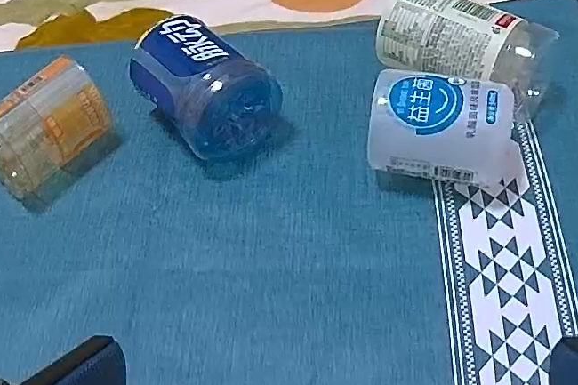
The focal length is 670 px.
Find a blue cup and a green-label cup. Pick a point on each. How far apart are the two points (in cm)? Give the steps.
Blue cup: at (206, 98), depth ~ 35.9 cm
Green-label cup: at (455, 29), depth ~ 38.6 cm
Offset across the image ~ 15.0 cm
Depth offset = 38.6 - 35.9 = 2.7 cm
Total distance = sqrt(offset across the image**2 + depth offset**2) = sqrt(15.0**2 + 2.7**2) = 15.2 cm
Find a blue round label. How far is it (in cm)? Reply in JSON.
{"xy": [442, 125], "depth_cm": 34.1}
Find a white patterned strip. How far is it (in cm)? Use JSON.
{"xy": [509, 280], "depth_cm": 33.8}
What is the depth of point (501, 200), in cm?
37.1
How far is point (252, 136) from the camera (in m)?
0.398
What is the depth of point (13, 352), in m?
0.326
